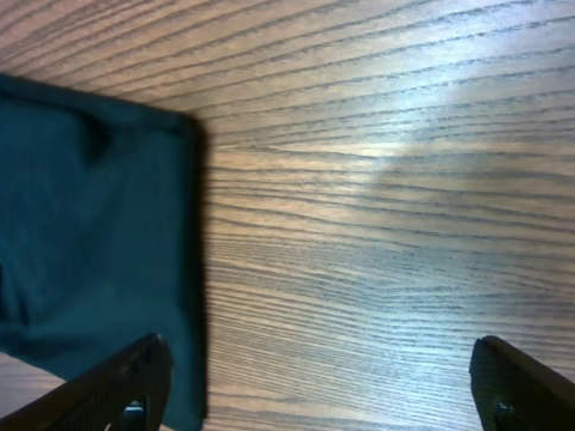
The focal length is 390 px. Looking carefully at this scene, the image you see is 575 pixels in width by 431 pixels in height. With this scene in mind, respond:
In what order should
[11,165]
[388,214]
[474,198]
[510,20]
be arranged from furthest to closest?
[11,165], [388,214], [474,198], [510,20]

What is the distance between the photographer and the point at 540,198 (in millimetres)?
159

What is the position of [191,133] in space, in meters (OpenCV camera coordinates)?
(-0.054, -0.047, 0.226)

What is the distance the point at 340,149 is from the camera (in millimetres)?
193

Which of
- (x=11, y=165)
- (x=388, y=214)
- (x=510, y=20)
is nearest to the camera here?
(x=510, y=20)

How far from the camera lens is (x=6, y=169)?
0.991ft

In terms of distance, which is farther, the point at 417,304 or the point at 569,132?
the point at 417,304

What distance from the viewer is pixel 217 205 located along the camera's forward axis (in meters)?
0.237

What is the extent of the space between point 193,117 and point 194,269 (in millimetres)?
96

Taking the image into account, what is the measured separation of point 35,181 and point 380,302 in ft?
0.838

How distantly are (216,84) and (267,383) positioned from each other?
0.191 metres

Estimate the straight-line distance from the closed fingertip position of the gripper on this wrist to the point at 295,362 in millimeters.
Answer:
162

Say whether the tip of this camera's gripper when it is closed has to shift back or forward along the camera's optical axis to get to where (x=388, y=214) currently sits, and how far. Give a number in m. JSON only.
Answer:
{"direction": "forward", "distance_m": 0.097}

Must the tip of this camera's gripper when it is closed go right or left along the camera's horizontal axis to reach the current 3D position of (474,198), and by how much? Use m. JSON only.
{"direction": "right", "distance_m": 0.078}

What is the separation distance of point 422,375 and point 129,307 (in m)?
0.201

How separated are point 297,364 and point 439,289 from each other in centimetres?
10.5

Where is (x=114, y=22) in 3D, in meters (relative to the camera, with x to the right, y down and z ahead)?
(-0.100, -0.112, 0.232)

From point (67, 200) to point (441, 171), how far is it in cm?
24.9

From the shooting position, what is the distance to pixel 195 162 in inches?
9.26

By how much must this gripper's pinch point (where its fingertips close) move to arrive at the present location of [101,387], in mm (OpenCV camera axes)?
(-40, -5, -25)

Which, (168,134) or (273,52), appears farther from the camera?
(168,134)

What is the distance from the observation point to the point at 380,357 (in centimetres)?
21.8

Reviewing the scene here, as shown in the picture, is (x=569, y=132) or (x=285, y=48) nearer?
(x=569, y=132)

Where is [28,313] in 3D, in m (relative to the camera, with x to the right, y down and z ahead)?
(-0.217, 0.082, 0.343)

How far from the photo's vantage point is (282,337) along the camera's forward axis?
0.245m

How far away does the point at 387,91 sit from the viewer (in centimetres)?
17.5

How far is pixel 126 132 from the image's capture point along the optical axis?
0.247m
